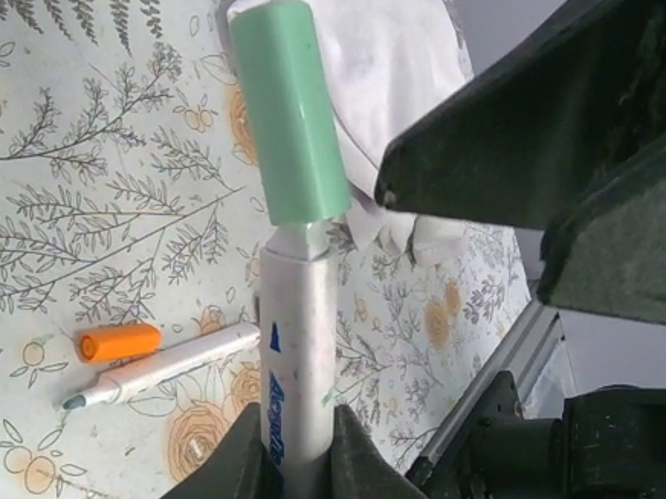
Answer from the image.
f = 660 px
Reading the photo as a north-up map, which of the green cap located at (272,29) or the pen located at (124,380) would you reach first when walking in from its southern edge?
the pen
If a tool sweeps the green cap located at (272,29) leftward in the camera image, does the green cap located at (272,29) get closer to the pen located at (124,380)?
yes
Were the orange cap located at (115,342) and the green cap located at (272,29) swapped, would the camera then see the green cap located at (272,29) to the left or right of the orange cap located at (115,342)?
left
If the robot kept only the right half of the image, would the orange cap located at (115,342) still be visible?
no
